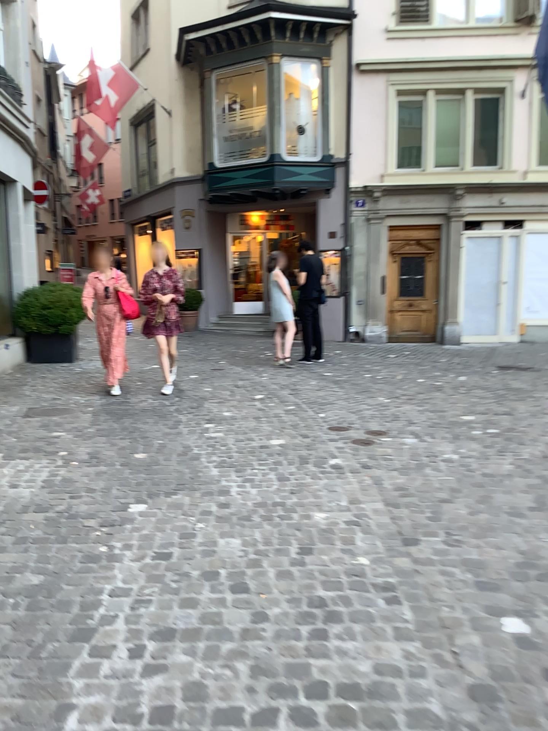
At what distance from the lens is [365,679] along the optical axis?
1980 millimetres

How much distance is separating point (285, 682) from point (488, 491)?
83.6 inches

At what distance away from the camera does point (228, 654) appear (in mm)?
2105

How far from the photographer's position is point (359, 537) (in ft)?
10.0

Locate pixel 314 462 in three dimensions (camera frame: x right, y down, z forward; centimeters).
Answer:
(29, 74, 427)

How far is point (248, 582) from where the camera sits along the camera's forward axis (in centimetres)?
259

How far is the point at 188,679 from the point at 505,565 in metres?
1.53

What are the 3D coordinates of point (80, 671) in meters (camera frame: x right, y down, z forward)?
(-0.64, 1.04, 2.00)

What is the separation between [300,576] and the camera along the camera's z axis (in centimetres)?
265

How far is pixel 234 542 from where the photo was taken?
298 centimetres

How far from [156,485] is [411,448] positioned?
1963 millimetres

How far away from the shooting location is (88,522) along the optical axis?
3182mm

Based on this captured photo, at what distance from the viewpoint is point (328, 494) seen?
12.0ft

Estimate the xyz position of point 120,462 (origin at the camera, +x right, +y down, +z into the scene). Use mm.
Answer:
(-1060, 728, 4195)

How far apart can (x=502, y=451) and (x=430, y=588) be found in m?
2.19

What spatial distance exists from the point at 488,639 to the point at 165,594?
1253 millimetres

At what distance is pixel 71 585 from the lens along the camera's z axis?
2543 mm
